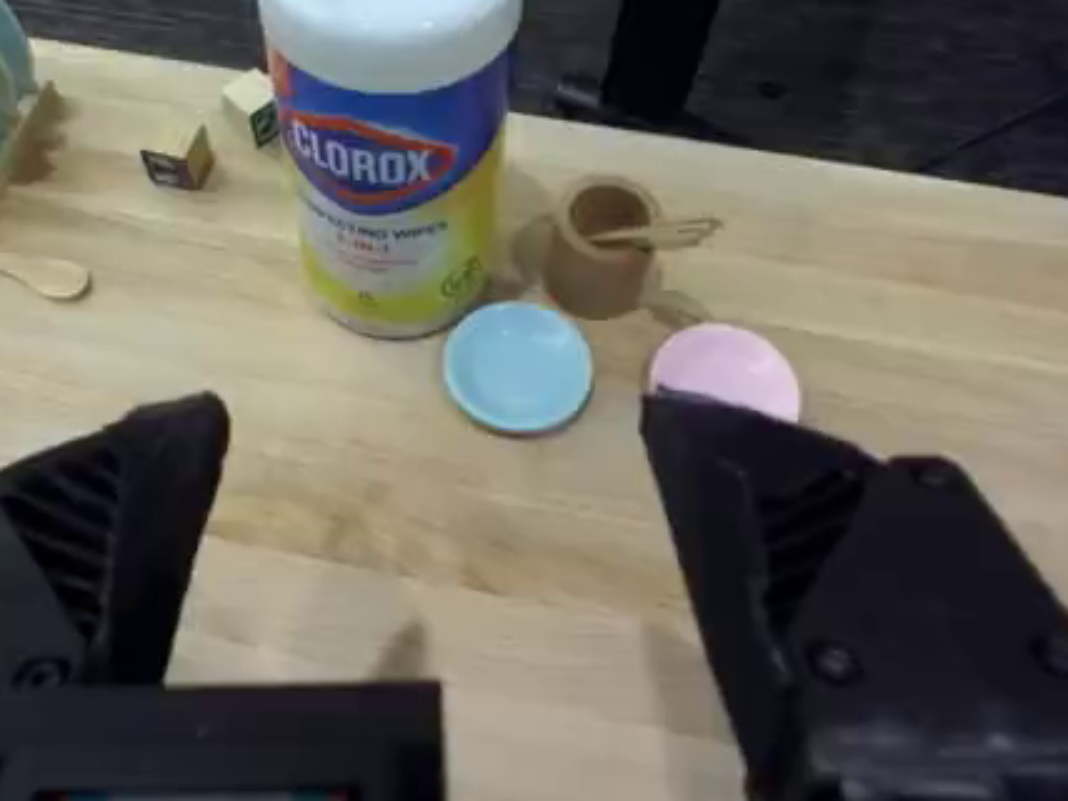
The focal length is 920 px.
Operator: Estimate the small blue plate at (521, 369)'s real width, not how big it looks in the image. A rough figure will do.
Robot: The estimated width of the small blue plate at (521, 369) is 3 inches.
